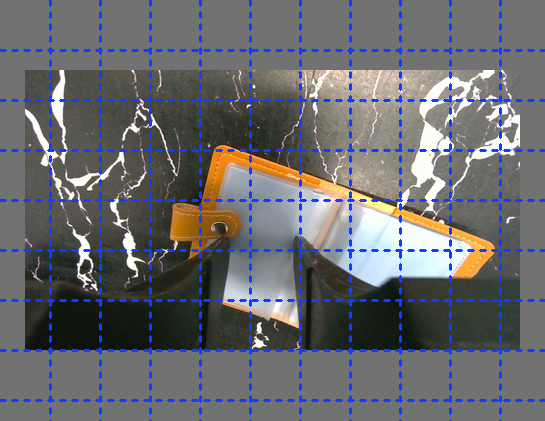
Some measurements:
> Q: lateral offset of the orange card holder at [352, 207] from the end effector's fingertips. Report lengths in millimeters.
51 mm to the right to line up with the orange card holder at [352, 207].
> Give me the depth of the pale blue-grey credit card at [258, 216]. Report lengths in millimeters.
About 146 mm from the camera.
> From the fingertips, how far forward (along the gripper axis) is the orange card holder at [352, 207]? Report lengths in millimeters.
Estimated 8 mm.
